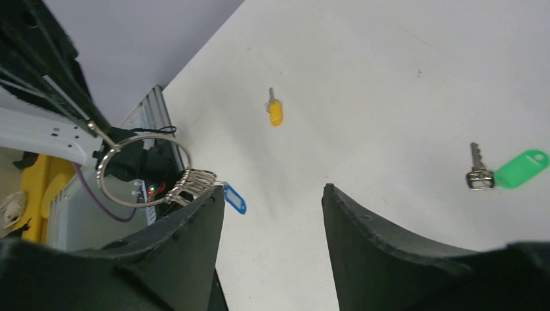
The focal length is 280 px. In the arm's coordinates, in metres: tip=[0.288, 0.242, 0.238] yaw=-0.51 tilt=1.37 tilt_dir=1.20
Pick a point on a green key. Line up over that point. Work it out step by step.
Green key: pixel (522, 168)
Going straight down, the gripper lands at: (383, 243)
Gap right in the image ≈ 0.141 m
Gap up in the image ≈ 0.057 m
Image right, in the arm's axes = (cos(yaw), sin(yaw)) = (cos(-0.51), sin(-0.51)) = (0.873, -0.488)
Image up, in the arm's axes = (-sin(yaw), cos(yaw)) = (0.488, 0.873)
Move = gap right * image right + gap up * image up = 0.141 * (0.873, -0.488) + 0.057 * (0.488, 0.873) = (0.151, -0.019) m
New position = tip + move = (0.288, 0.242) + (0.151, -0.019) = (0.439, 0.223) m
Distance to move = sqrt(0.151^2 + (-0.019)^2) = 0.152 m
Lined up already (within 0.02 m)? 0.152 >= 0.02, so no
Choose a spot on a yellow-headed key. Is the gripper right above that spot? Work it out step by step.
Yellow-headed key: pixel (274, 103)
Going straight down, the gripper lands at: (383, 243)
Gap right in the image ≈ -0.145 m
Gap up in the image ≈ 0.244 m
Image right, in the arm's axes = (cos(yaw), sin(yaw)) = (cos(-0.51), sin(-0.51)) = (0.873, -0.488)
Image up, in the arm's axes = (-sin(yaw), cos(yaw)) = (0.488, 0.873)
Move = gap right * image right + gap up * image up = -0.145 * (0.873, -0.488) + 0.244 * (0.488, 0.873) = (-0.008, 0.284) m
New position = tip + move = (0.288, 0.242) + (-0.008, 0.284) = (0.280, 0.526) m
Distance to move = sqrt((-0.008)^2 + 0.284^2) = 0.284 m
Lined up (within 0.02 m)? 0.284 >= 0.02, so no
